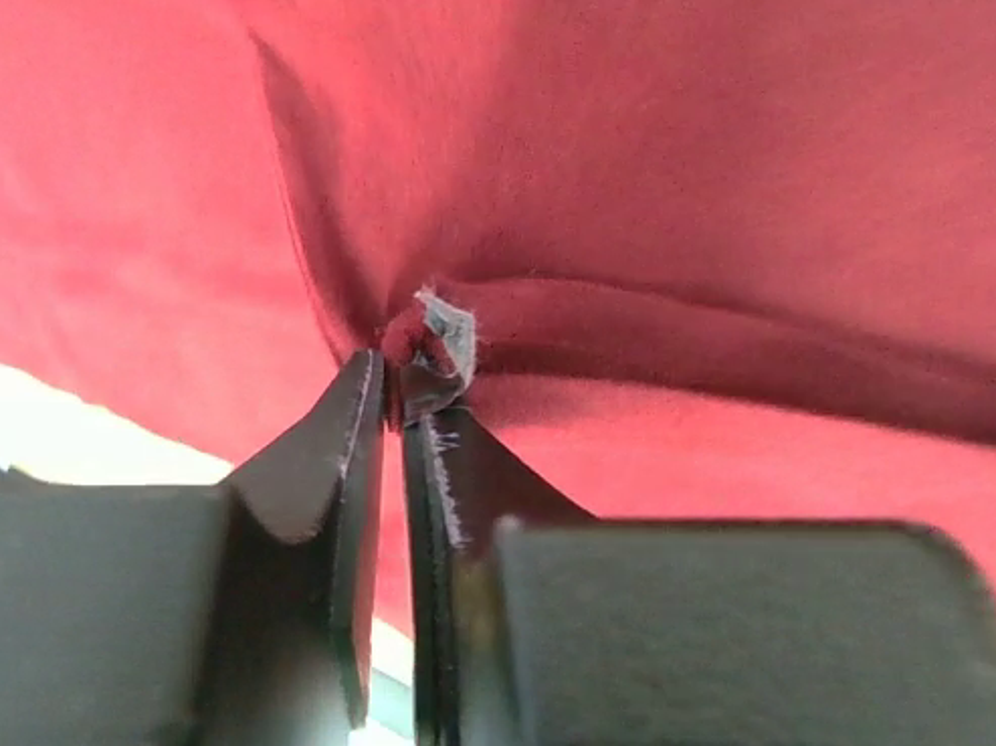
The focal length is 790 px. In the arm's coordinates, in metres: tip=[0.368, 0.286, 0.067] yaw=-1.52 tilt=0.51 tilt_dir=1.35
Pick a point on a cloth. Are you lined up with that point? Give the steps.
Cloth: at (667, 25)
Where the gripper would land: (475, 247)
Error right in the image ~ 0.028 m
Error up in the image ~ 0.054 m
Image right, in the arm's axes = (cos(yaw), sin(yaw)) = (cos(-1.52), sin(-1.52)) = (0.051, -0.999)
Image up, in the arm's axes = (-sin(yaw), cos(yaw)) = (0.999, 0.051)
Move = error right * image right + error up * image up = 0.028 * (0.051, -0.999) + 0.054 * (0.999, 0.051) = (0.055, -0.025) m
Goal = tip + move = (0.368, 0.286) + (0.055, -0.025) = (0.423, 0.261) m
Distance to move = sqrt(0.055**2 + (-0.025)**2) = 0.060 m
Lined up (within 0.02 m)? 0.060 >= 0.02, so no
